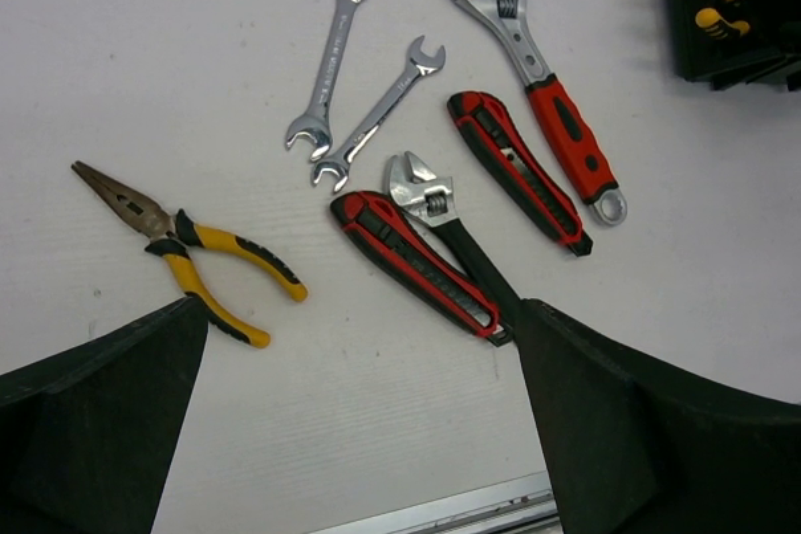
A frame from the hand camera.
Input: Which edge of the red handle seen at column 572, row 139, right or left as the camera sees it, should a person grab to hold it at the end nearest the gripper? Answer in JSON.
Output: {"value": "left"}
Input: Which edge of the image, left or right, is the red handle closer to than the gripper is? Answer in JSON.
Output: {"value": "right"}
